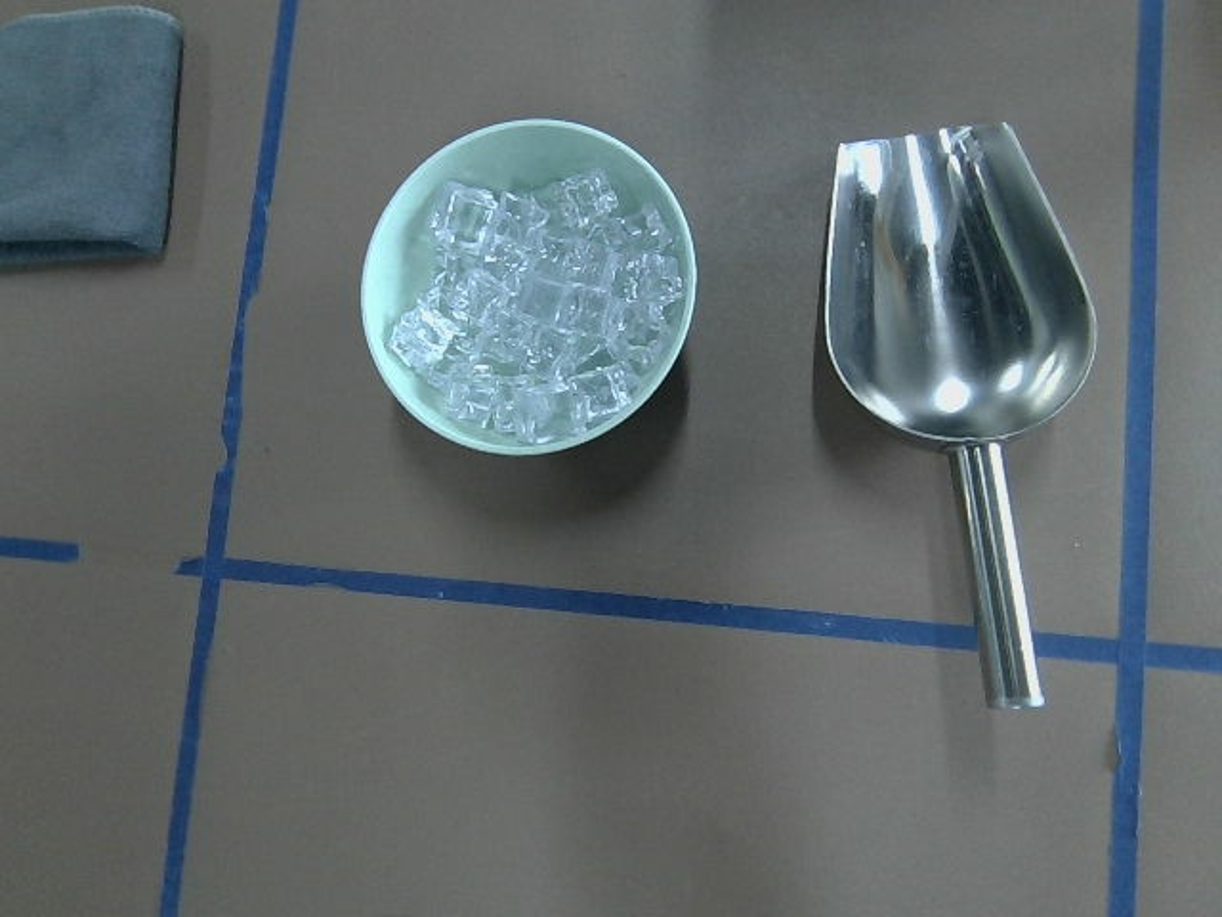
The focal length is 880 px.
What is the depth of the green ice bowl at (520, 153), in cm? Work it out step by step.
True span ≈ 13.4 cm
Edges: (361, 286), (694, 286)
Span in the image = 694 − 361 = 333 px
Depth = focal length × true span ÷ span in the image = 880 × 13.4 ÷ 333 = 35.4 cm
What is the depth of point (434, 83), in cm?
42.4
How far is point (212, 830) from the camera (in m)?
0.402
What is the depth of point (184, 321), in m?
0.431
